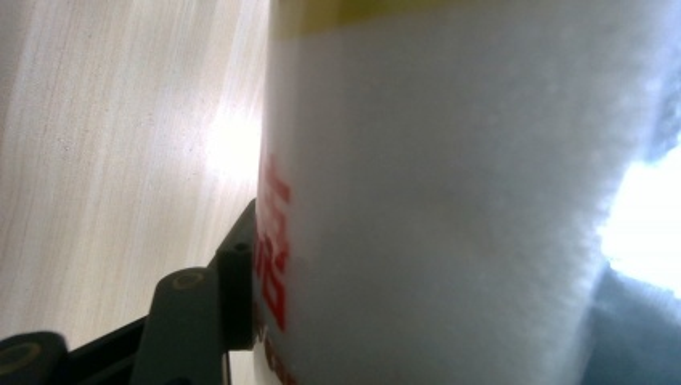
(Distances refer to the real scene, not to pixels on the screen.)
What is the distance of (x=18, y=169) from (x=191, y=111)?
10.2 centimetres

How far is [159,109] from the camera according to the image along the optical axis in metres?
0.187

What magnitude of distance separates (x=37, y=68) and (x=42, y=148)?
0.029 meters

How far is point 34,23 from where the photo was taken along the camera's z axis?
0.395 feet

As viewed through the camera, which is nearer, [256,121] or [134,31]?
[134,31]

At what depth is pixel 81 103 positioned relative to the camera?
0.466 feet

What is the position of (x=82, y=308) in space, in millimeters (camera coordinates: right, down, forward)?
(-121, 55, 163)

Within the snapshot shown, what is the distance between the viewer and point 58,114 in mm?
134

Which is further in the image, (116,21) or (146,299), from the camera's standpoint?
(146,299)

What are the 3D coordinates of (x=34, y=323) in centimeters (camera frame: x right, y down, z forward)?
(-12.4, 5.3, 14.1)

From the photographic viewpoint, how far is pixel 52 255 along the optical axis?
14.3 centimetres

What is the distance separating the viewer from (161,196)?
20.2 centimetres

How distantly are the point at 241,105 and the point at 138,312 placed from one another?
0.161 m

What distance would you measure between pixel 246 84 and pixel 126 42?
121 millimetres

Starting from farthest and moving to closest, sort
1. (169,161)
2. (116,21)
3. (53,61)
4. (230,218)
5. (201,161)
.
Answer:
(230,218), (201,161), (169,161), (116,21), (53,61)

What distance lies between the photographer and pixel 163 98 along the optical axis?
18.7 cm

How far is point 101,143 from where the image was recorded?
0.509 feet

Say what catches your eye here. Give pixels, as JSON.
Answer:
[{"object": "bag", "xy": [450, 209]}]
